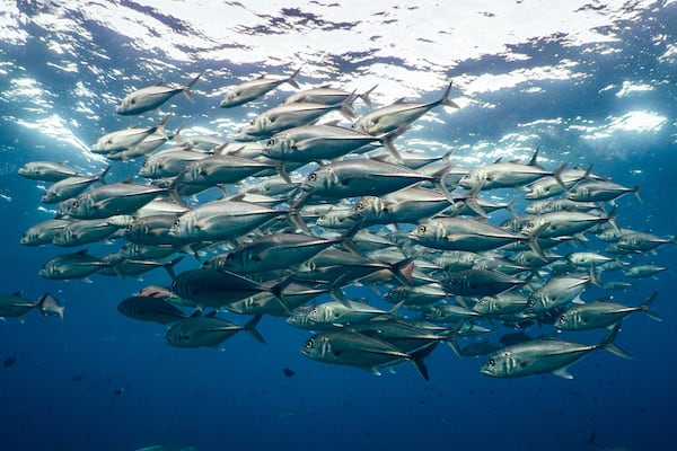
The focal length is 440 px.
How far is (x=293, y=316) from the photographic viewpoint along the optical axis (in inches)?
249

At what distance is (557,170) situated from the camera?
6906mm

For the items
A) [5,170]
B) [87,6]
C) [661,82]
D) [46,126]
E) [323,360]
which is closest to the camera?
[323,360]

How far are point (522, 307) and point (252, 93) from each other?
5.36 m

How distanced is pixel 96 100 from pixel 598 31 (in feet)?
55.5

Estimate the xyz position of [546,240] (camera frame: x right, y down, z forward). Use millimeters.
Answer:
(3251, 238, 6895)

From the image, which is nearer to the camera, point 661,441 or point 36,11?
point 36,11

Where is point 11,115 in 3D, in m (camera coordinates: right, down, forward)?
(-12.83, -4.32, 17.34)

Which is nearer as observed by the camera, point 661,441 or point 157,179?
point 157,179

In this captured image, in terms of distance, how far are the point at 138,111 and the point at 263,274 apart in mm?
3029

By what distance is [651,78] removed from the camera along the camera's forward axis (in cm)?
1490

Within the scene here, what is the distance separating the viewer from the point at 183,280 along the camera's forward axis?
4703 mm

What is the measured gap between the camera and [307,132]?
4.65 metres

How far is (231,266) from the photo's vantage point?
15.6ft

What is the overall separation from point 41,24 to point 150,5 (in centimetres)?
355

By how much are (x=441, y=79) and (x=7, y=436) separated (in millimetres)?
62989

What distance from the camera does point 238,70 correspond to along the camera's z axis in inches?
569

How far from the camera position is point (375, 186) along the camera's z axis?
4.61 m

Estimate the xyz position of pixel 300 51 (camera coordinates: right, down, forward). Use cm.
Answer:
(-115, -530, 1342)

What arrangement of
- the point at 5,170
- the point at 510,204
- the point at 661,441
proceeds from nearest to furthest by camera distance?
the point at 510,204
the point at 5,170
the point at 661,441

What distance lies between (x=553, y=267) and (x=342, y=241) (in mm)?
8696

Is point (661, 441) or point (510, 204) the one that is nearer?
point (510, 204)

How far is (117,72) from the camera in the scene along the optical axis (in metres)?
14.7
